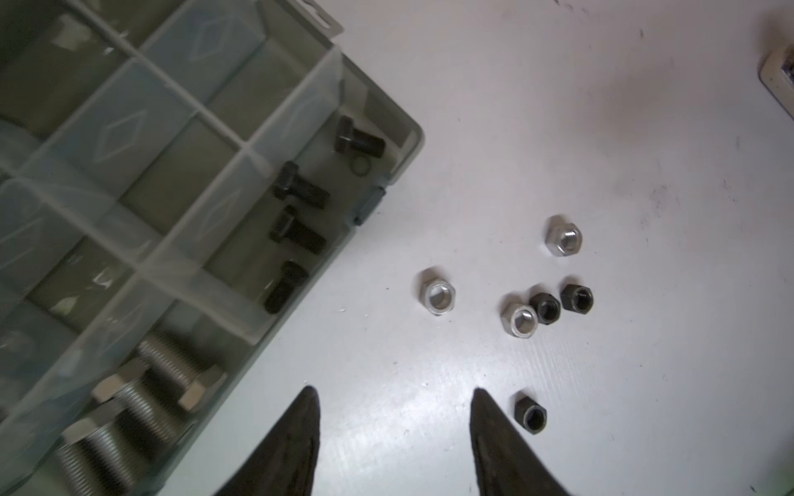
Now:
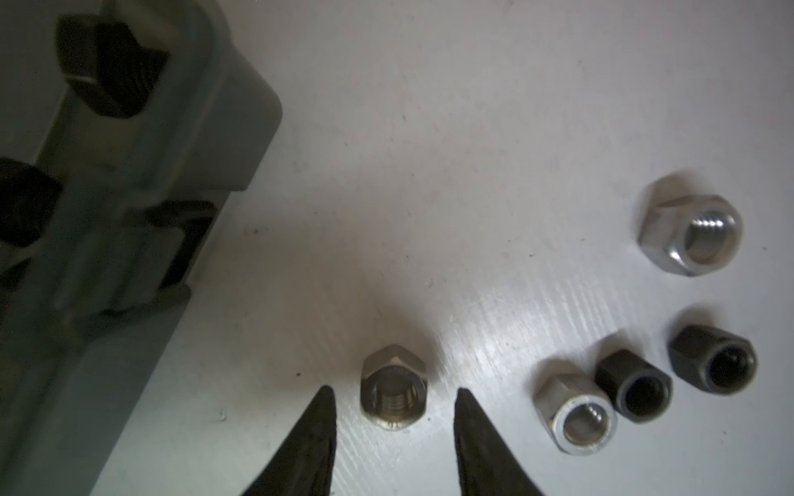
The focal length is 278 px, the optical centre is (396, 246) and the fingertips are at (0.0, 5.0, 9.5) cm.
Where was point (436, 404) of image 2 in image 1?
[457, 306]
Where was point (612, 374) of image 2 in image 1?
[536, 300]
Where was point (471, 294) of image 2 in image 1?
[473, 258]
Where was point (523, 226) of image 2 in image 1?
[497, 229]
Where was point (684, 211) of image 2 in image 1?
[560, 228]
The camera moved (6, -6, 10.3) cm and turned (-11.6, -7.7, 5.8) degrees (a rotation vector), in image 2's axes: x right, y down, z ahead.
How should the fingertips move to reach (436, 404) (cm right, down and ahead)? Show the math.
Match in image 1: (457, 306)
Lens distortion: small
With the camera's turn undone = (457, 306) rotated by (11.6, 7.7, -5.8) degrees = (499, 242)
Shift in y = 242 − 404 = -162 px
Pixels from centre = 242 − 246 = -4 px
Depth = (focal length × move down − pixels from centre × move ahead) / shift = (278 × (-6) − (-4) × 10.3) / (-162) = (-1668 − (-41.2)) / (-162) = -1626.8 / (-162) = 10.0 cm
Right of the camera ≈ 1.4 cm
Down from the camera ≈ 5.3 cm
From the fingertips = (right, down, depth) − fingertips = (1.4, 5.3, 10.0) − (0.0, 5.0, 9.5) = (1.4, 0.3, 0.5) cm
Between the fingers? yes
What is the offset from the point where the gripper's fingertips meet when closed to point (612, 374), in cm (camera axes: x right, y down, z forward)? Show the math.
Match in image 1: (536, 300)
Lens distortion: small
With the camera's turn undone = (536, 300) rotated by (11.6, 7.7, -5.8) degrees = (586, 228)
Shift in y = 228 − 374 = -146 px
Pixels from centre = 228 − 246 = -18 px
Depth = (focal length × move down − pixels from centre × move ahead) / shift = (278 × (-6) − (-18) × 10.3) / (-146) = (-1668 − (-185.4)) / (-146) = -1482.6 / (-146) = 10.2 cm
Right of the camera ≈ 8.0 cm
Down from the camera ≈ 4.4 cm
From the fingertips = (right, down, depth) − fingertips = (8.0, 4.4, 10.2) − (0.0, 5.0, 9.5) = (8.0, -0.6, 0.7) cm
Between the fingers? no
